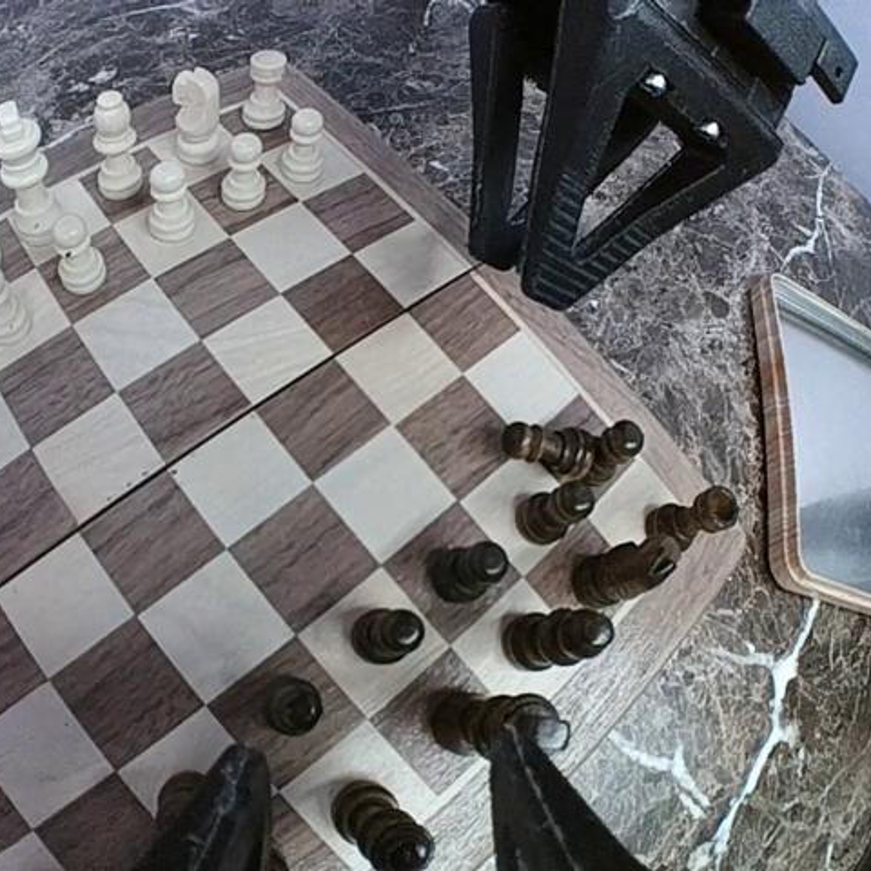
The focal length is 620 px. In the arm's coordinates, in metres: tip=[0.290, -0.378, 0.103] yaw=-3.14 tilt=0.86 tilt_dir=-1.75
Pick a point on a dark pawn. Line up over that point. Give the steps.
Dark pawn: at (385, 636)
Spot straight below the gripper: (331, 743)
Error right in the image ~ 0.009 m
Error up in the image ~ 0.027 m
Image right, in the arm's axes = (cos(yaw), sin(yaw)) = (cos(-3.14), sin(-3.14)) = (-1.000, -0.002)
Image up, in the arm's axes = (-sin(yaw), cos(yaw)) = (0.002, -1.000)
Move = error right * image right + error up * image up = 0.009 * (-1.000, -0.002) + 0.027 * (0.002, -1.000) = (-0.009, -0.027) m
Goal = tip + move = (0.290, -0.378) + (-0.009, -0.027) = (0.281, -0.405) m
Length of the move = sqrt((-0.009)**2 + (-0.027)**2) = 0.028 m
Already lined up (within 0.02 m)? 0.028 >= 0.02, so no
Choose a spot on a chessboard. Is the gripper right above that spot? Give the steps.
Chessboard: at (151, 507)
Spot straight below the gripper: (331, 743)
Error right in the image ~ -0.051 m
Error up in the image ~ 0.062 m
Image right, in the arm's axes = (cos(yaw), sin(yaw)) = (cos(-3.14), sin(-3.14)) = (-1.000, -0.002)
Image up, in the arm's axes = (-sin(yaw), cos(yaw)) = (0.002, -1.000)
Move = error right * image right + error up * image up = -0.051 * (-1.000, -0.002) + 0.062 * (0.002, -1.000) = (0.051, -0.062) m
Goal = tip + move = (0.290, -0.378) + (0.051, -0.062) = (0.341, -0.440) m
Length of the move = sqrt(0.051**2 + (-0.062)**2) = 0.080 m
Lined up (within 0.02 m)? 0.080 >= 0.02, so no
